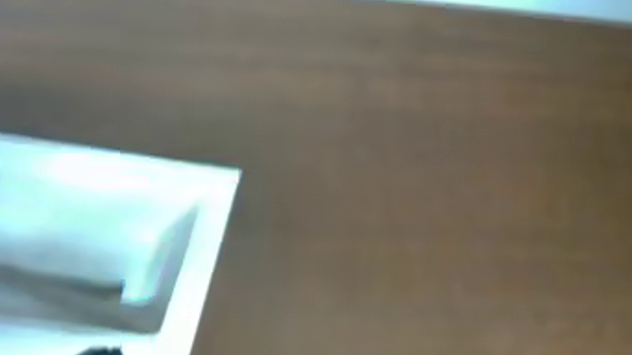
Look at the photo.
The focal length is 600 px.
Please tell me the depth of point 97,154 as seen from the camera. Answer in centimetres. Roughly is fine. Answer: about 41 cm
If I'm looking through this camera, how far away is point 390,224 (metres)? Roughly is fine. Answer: about 0.44 m
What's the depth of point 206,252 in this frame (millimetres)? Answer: about 361 mm
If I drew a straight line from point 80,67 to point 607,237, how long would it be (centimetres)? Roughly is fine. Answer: about 44 cm
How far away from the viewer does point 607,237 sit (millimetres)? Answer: about 438 mm
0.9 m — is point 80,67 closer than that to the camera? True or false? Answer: true
